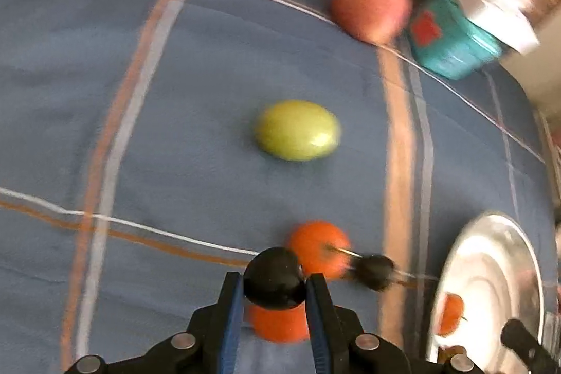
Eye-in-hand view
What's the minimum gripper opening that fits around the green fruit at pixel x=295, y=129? Probably around 1.5 in.
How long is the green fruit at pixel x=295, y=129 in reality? 2.1 in.
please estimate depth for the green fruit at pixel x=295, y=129 Roughly 7.2 in from the viewpoint.
